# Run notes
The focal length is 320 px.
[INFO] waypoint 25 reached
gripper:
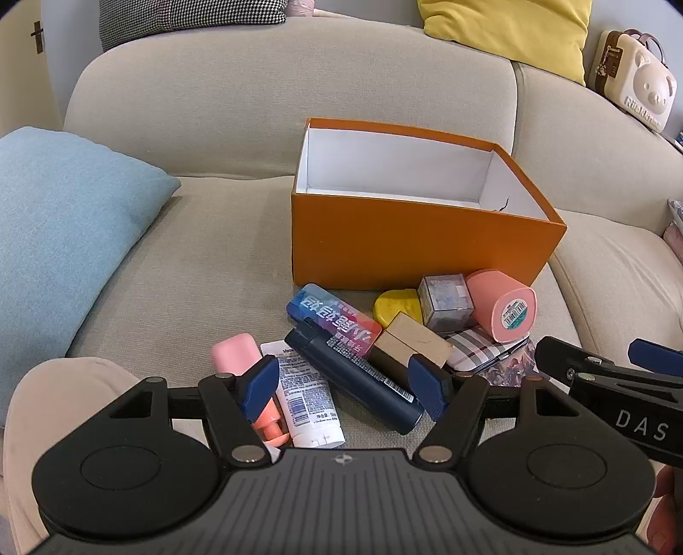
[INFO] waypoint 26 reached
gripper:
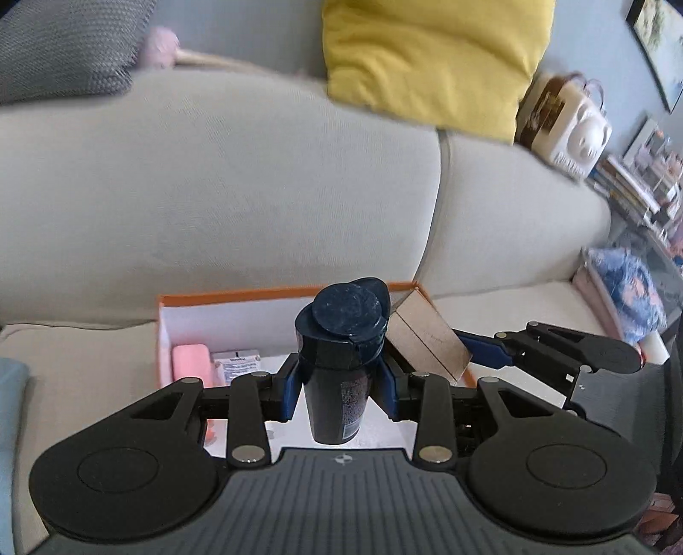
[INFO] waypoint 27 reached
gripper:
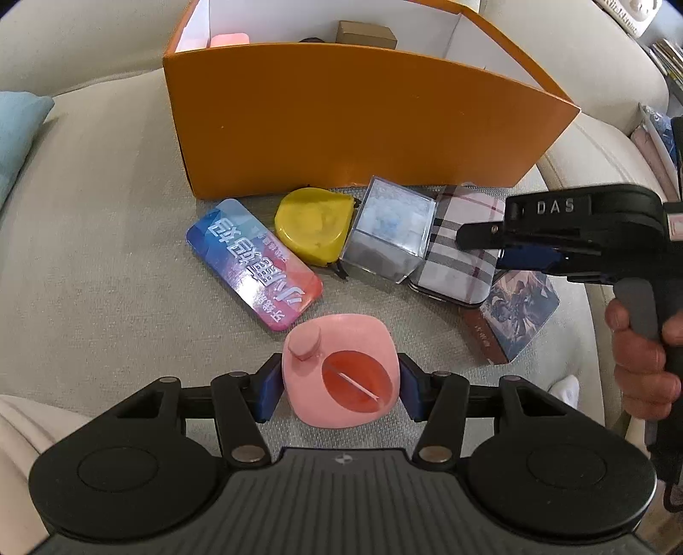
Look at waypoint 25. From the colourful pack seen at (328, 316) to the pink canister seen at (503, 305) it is 0.164 metres.
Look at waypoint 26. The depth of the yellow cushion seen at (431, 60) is 0.351 metres.
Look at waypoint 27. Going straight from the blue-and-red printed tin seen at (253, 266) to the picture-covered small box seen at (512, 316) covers 0.168 metres.
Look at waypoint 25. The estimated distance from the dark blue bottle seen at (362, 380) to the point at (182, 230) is 0.324 metres.
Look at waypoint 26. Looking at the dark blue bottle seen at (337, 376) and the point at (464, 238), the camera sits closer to the dark blue bottle seen at (337, 376).
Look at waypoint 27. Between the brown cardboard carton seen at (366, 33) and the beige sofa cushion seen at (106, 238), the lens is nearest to the beige sofa cushion.
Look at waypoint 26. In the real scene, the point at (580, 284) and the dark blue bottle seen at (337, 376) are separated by 0.911 metres, point to point.
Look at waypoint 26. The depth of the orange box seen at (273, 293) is 0.300 metres.
